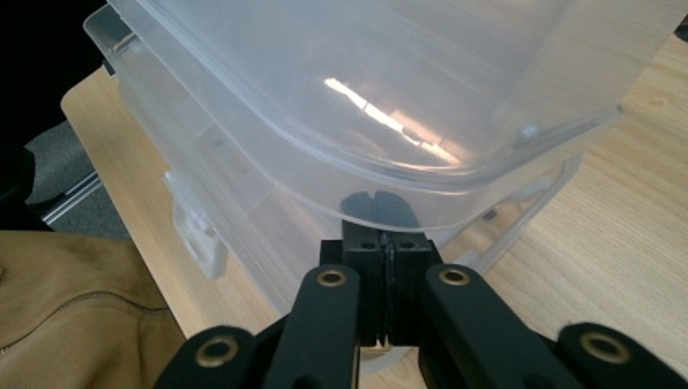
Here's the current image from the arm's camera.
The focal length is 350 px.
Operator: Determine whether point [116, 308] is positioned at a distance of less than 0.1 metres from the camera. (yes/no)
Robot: no
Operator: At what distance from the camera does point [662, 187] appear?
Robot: 0.261 metres
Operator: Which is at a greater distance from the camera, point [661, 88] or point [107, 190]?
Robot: point [107, 190]
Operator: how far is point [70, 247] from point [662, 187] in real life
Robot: 0.508 metres
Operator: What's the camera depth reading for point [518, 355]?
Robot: 0.051 metres
